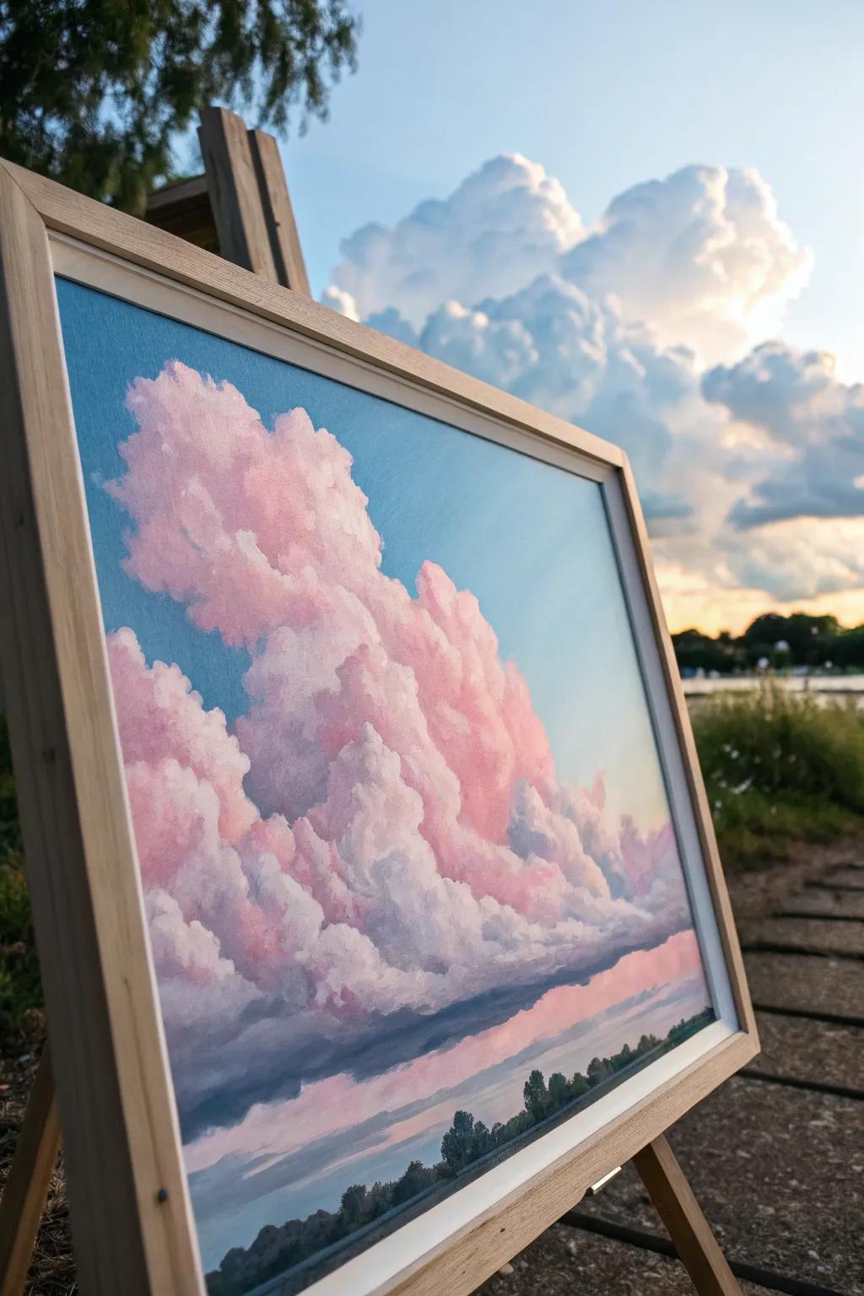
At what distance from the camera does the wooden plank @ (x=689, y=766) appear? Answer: Approximately 4.4 feet
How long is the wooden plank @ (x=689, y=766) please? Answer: Approximately 1.7 feet
